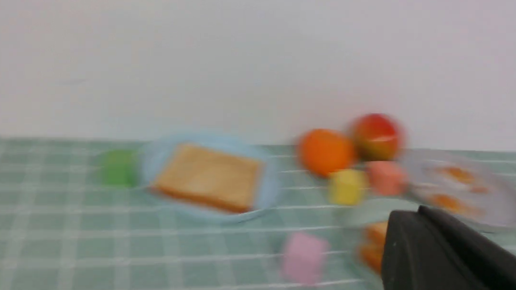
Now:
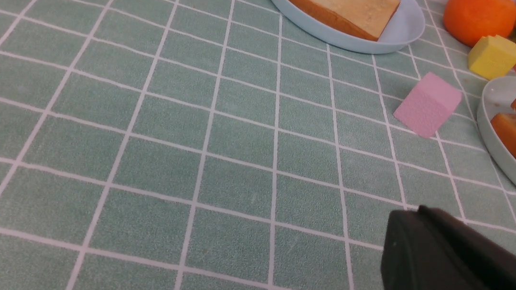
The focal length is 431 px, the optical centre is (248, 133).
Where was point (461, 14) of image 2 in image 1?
[312, 157]
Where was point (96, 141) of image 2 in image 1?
out of view
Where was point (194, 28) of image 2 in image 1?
[88, 258]
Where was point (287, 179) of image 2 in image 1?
out of view
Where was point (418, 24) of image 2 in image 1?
[281, 178]
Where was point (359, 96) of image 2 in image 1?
[247, 268]
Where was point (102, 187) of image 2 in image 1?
out of view
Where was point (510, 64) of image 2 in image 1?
[360, 189]
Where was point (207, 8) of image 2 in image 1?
[97, 231]
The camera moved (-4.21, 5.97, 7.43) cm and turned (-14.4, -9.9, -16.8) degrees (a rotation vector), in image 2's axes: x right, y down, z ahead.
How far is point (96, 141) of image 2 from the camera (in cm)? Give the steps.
Same point in image 1: out of view, so can't triangulate
Depth by eye ≈ 24.3 cm
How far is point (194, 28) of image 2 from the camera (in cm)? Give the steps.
Same point in image 1: (88, 258)
Lens distortion: small
With the camera's turn undone = (88, 258) rotated by (14.4, 9.9, 16.8) degrees = (159, 108)
Disparity in y = 108 - 28 = 80 px
Pixels from centre = 108 - 133 = -25 px
Depth = (focal length * move down - pixels from centre * move ahead) / disparity = (431 * 5.97 - (-25) * 7.43) / 80 = (2573.07 - (-185.75)) / 80 = 2758.82 / 80 = 34.5 cm
